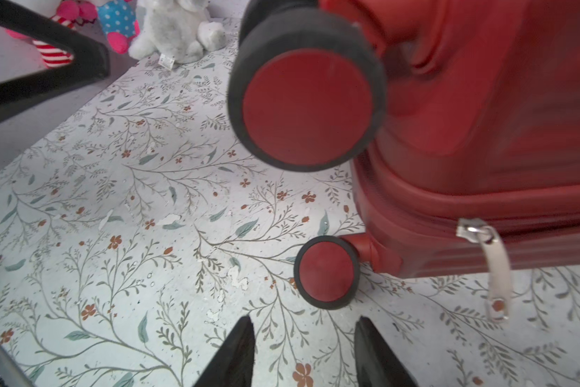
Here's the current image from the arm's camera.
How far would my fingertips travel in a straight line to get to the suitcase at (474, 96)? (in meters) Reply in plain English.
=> The suitcase is 0.100 m away.
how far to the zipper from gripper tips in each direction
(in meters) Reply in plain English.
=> Move the gripper 0.082 m right, 0.024 m up and 0.035 m forward.
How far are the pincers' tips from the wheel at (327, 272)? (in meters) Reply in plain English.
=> Estimated at 0.100 m.
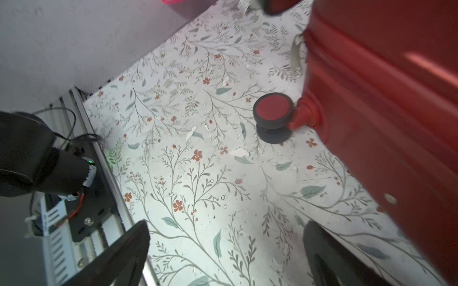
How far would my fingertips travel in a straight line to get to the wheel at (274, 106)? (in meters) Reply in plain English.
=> The wheel at (274, 106) is 0.176 m away.
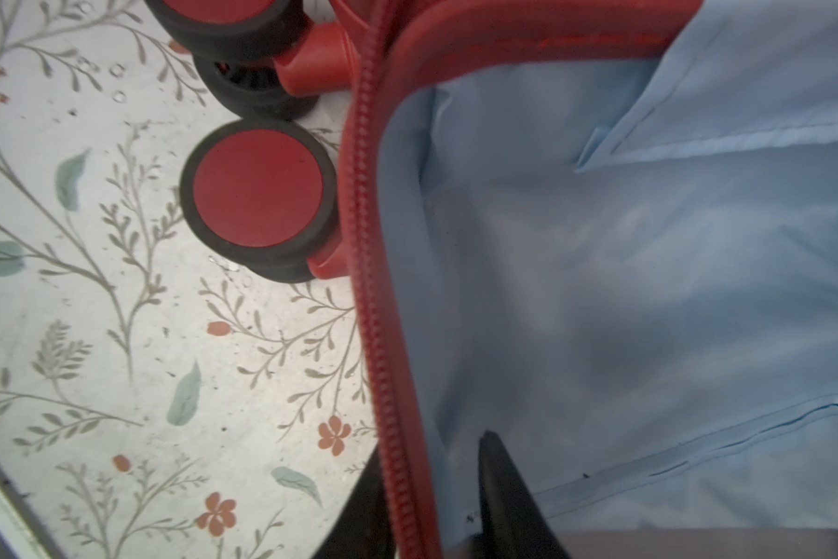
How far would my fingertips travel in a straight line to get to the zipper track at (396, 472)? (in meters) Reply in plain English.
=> The zipper track at (396, 472) is 0.040 m away.
